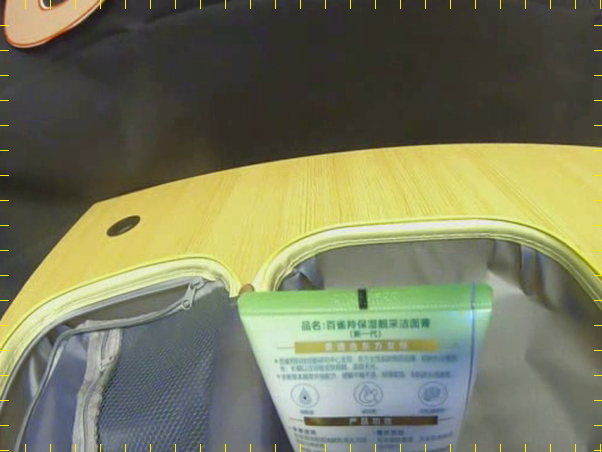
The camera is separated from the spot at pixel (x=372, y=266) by 11.0 inches.
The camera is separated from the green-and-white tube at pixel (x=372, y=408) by 2.9 inches.
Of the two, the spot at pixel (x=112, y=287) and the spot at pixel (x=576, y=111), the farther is the spot at pixel (x=576, y=111).
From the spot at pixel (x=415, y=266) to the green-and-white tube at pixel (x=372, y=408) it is 8.4 inches.
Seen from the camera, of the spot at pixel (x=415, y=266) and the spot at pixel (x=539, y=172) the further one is the spot at pixel (x=539, y=172).
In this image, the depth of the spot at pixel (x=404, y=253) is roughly 10.7 inches.
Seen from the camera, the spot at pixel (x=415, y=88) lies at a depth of 20.8 inches.
